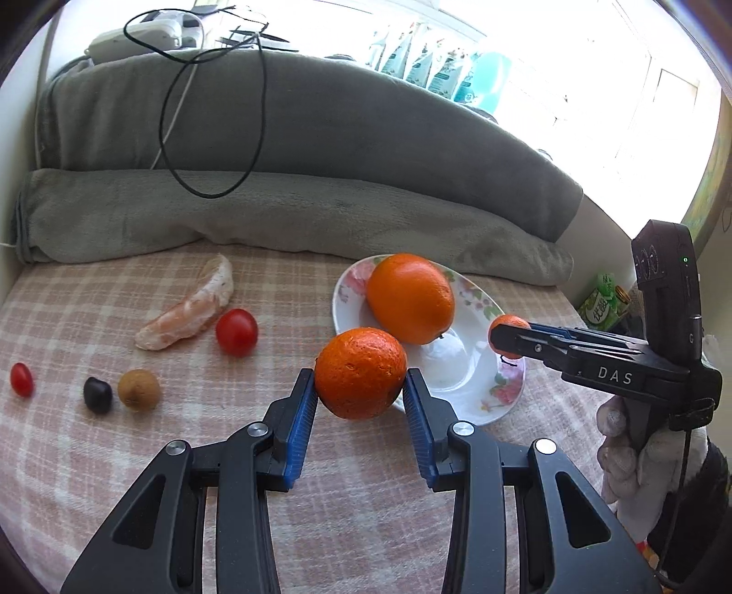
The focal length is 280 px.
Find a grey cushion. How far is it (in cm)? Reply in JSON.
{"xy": [298, 114], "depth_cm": 22.6}
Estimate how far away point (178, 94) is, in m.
0.17
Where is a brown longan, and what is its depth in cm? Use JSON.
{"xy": [138, 389], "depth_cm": 12.3}
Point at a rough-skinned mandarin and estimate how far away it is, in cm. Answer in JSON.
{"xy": [360, 373], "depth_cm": 10.0}
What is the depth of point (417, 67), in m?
0.50
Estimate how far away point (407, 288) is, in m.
0.20
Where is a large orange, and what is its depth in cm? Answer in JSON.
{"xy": [411, 298], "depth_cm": 20.1}
